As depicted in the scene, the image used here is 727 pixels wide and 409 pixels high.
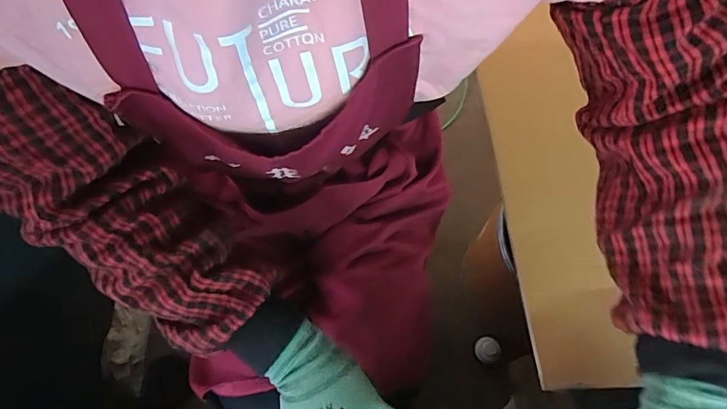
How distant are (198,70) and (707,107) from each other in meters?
0.324

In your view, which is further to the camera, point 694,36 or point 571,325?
point 571,325

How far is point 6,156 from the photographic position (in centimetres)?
27.8

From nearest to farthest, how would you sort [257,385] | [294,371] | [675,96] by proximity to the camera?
[675,96]
[294,371]
[257,385]

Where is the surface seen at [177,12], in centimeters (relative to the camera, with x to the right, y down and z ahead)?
(-9.0, -9.3, 21.9)

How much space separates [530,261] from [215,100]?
43.7 cm

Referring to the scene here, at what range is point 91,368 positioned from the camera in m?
1.102

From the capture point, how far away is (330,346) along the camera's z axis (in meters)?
0.372

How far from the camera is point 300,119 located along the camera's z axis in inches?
11.68

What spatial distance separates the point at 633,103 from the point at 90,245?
407mm

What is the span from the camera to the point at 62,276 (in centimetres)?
106.3

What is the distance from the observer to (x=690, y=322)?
0.279m

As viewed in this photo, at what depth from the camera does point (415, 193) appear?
55.1cm

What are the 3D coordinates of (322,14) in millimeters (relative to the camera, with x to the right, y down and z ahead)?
(-22, -102, 241)

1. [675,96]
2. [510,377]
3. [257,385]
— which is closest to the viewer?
[675,96]

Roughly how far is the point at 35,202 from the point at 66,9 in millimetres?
148

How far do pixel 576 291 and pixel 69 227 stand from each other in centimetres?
51.7

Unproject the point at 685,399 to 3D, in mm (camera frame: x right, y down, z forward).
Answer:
(199, 120, 278)

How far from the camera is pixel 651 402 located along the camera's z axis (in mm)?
293

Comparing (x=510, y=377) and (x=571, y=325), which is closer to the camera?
(x=571, y=325)

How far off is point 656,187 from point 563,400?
0.688m

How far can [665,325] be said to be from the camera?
11.16 inches
